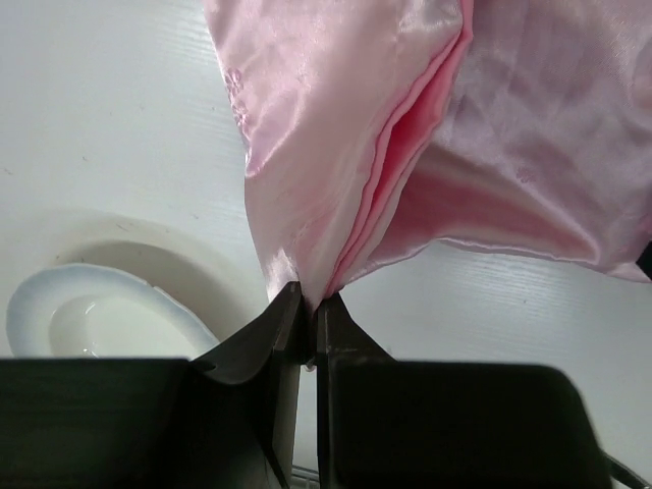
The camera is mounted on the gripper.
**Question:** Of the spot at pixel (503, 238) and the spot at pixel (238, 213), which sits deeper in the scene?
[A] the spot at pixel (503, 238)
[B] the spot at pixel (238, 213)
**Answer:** [B]

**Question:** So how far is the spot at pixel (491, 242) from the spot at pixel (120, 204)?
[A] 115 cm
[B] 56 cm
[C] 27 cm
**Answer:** [C]

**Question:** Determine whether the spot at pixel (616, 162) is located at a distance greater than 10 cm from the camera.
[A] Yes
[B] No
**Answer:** [A]

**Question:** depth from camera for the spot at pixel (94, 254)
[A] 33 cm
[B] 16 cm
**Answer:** [A]

